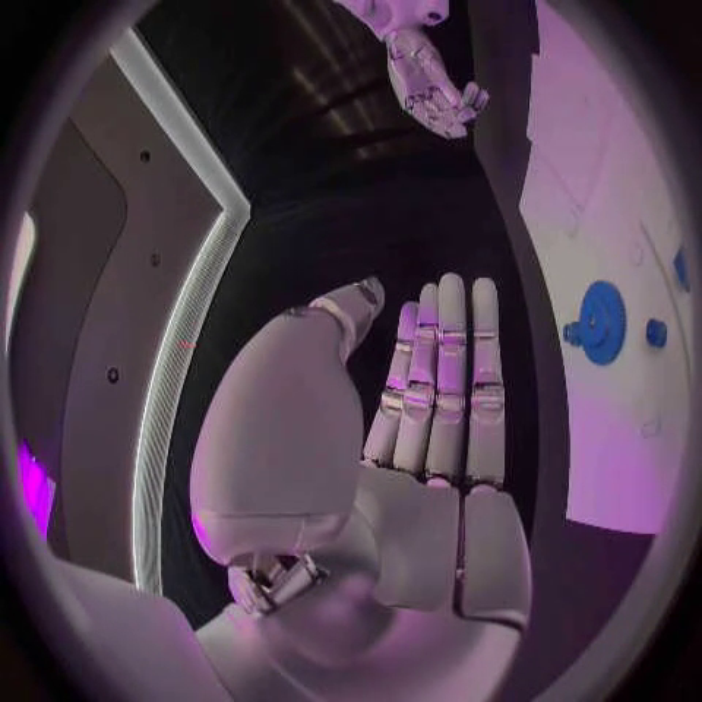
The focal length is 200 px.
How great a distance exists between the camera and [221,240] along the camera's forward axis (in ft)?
4.046

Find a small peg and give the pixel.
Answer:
(655, 331)

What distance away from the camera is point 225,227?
1.263 metres
